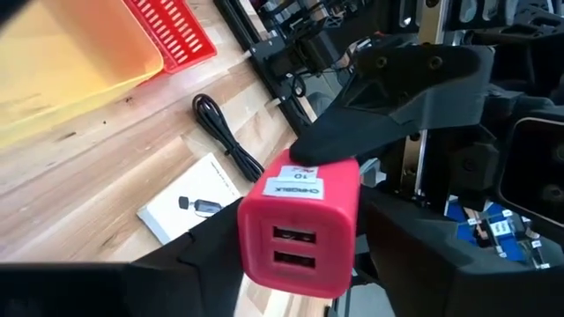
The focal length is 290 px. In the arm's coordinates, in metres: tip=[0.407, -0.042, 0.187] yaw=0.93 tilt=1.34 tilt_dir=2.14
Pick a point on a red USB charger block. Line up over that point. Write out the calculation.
Red USB charger block: at (300, 226)
Spot straight below the gripper: (55, 307)
Error right in the image ≈ -0.023 m, after correcting for the viewing angle (in raw pixels, the point is right of the landing spot)
Error up in the image ≈ -0.023 m, after correcting for the viewing angle (in raw pixels, the point is above the landing spot)
Image right, in the arm's axes = (cos(yaw), sin(yaw)) = (cos(0.93), sin(0.93)) = (0.598, 0.802)
Image up, in the arm's axes = (-sin(yaw), cos(yaw)) = (-0.802, 0.598)
Move = error right × image right + error up × image up = -0.023 × (0.598, 0.802) + (-0.023) × (-0.802, 0.598) = (0.005, -0.032) m
Target = tip + move = (0.407, -0.042) + (0.005, -0.032) = (0.412, -0.074) m
Distance to move = √(0.005² + (-0.032)²) = 0.032 m
Lined up before the move (within 0.02 m)? 0.032 ≥ 0.02, so no
